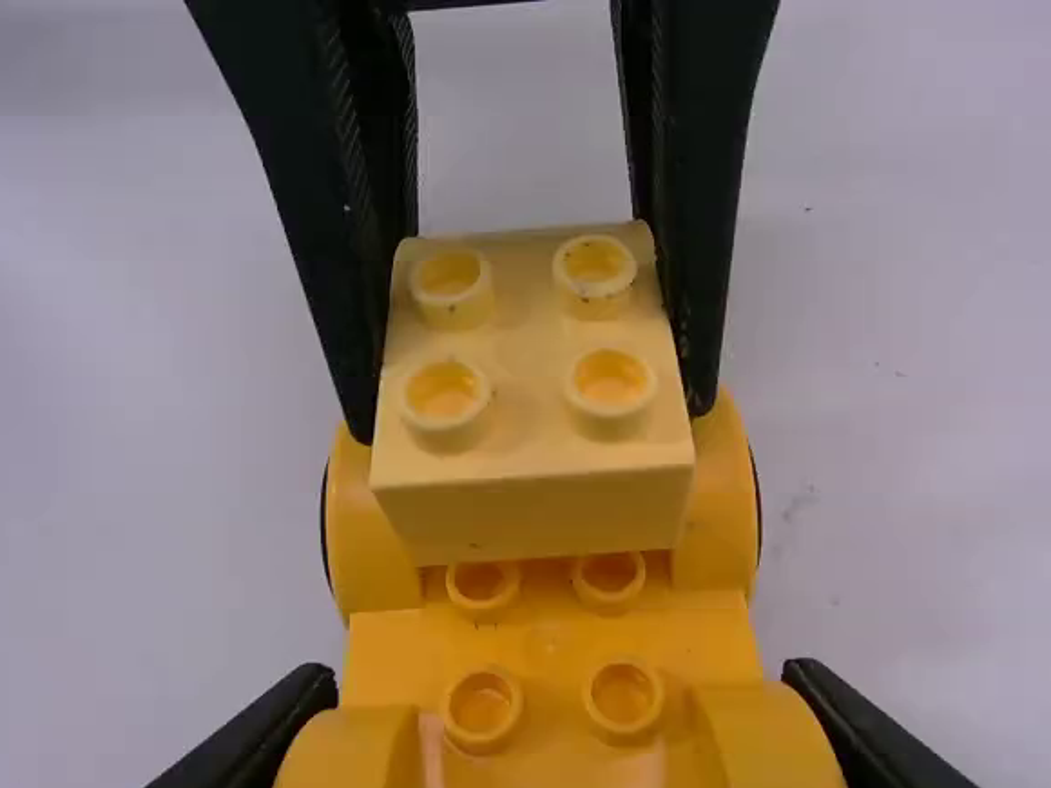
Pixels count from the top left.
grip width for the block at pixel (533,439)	3.2 cm
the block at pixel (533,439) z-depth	7.3 cm
